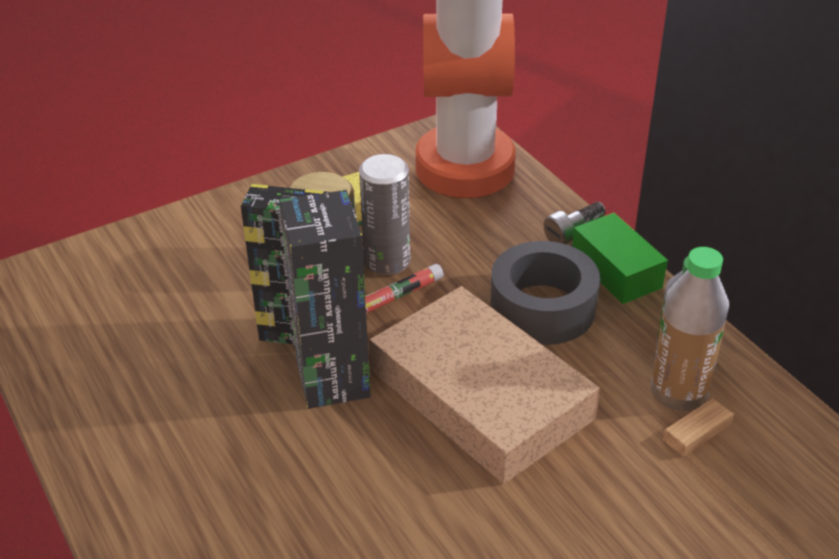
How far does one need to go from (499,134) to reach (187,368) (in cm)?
51.0

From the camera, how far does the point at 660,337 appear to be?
1.115 metres

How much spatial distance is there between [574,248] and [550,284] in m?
0.052

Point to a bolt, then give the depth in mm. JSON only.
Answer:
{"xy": [565, 224], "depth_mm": 1315}

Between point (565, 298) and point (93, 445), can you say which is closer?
point (93, 445)

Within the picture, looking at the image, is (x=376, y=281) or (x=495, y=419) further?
(x=376, y=281)

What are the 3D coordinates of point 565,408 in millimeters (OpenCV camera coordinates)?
(138, 121, 1084)

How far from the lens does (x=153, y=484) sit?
1077 mm

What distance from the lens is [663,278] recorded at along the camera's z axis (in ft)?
4.168

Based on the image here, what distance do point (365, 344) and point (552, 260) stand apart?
10.33 inches

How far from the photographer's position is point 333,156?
4.858 feet

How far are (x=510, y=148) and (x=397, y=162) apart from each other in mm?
239

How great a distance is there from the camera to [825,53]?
1.454 meters

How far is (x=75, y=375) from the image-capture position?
1186mm

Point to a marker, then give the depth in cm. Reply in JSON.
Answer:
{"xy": [403, 287], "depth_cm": 126.3}

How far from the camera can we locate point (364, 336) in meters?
1.102

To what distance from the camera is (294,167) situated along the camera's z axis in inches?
57.62

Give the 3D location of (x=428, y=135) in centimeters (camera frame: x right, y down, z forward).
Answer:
(1.2, -18.1, 145.2)

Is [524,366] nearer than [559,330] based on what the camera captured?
Yes
